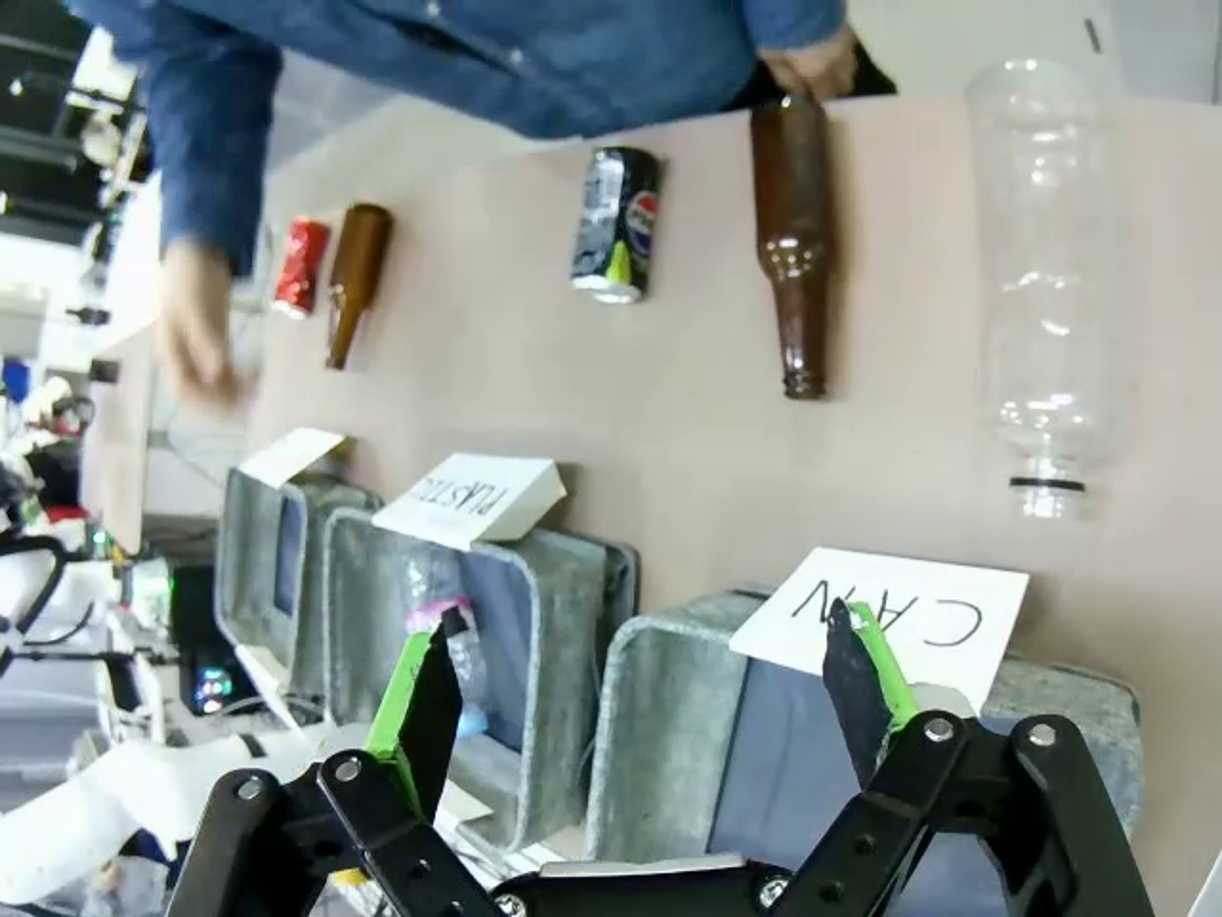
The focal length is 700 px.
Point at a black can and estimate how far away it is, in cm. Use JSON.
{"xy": [615, 224], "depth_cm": 46.9}
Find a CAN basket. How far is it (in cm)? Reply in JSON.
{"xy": [659, 717], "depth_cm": 39.3}
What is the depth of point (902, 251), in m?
0.384
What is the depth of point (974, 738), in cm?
9.4
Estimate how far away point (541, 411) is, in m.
0.565
